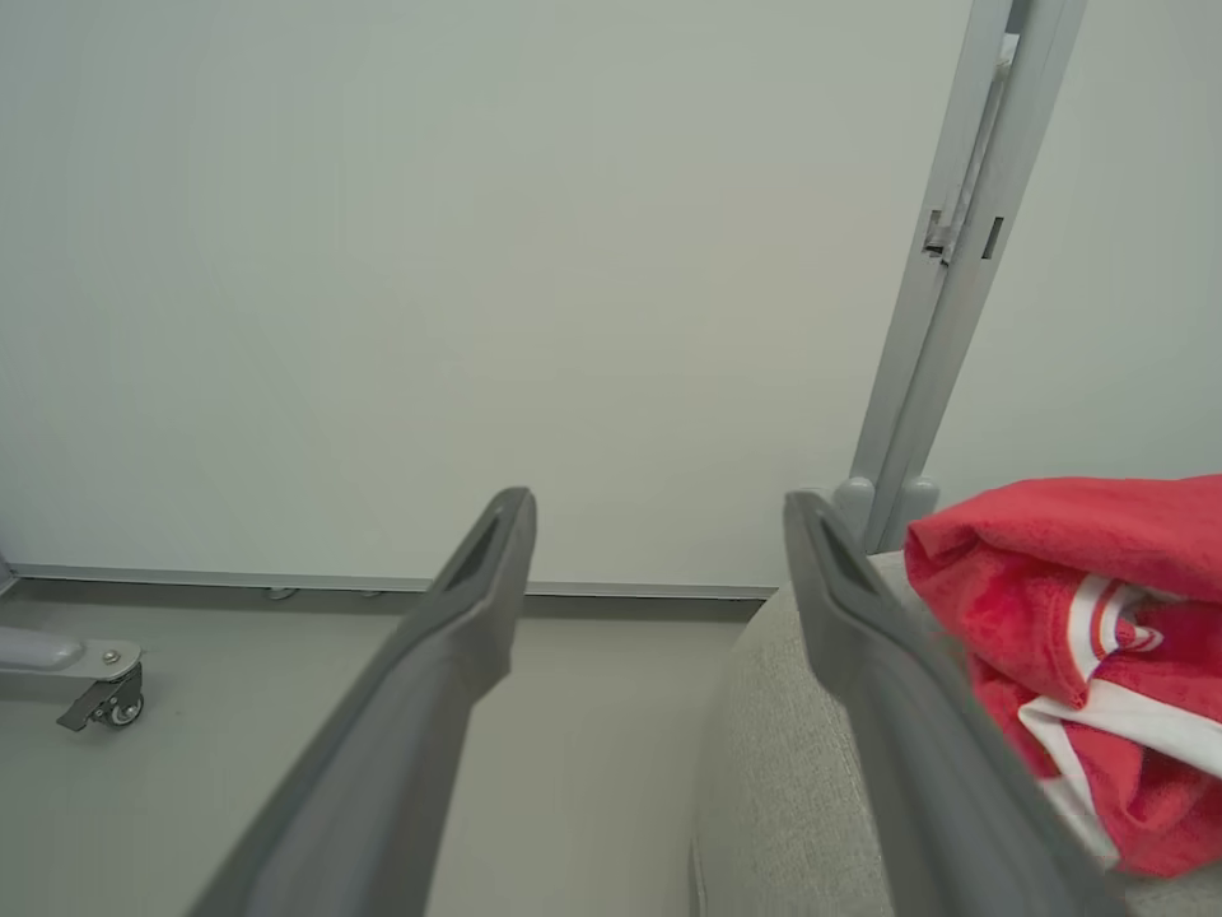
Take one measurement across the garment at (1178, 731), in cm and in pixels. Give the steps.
True size ≈ 14.1 cm
Edges: (1178, 480), (1178, 873)
Size in the image = 873 - 480 = 393 px
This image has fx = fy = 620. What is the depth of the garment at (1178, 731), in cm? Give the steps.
Distance = focal length × true size / size in the image = 620 × 14.1 / 393 = 22.2 cm
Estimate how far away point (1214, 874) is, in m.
0.207
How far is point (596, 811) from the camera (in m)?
0.573
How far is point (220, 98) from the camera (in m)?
0.459
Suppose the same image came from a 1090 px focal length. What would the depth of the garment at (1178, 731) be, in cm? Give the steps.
Distance = focal length × true size / size in the image = 1090 × 14.1 / 393 = 39.1 cm
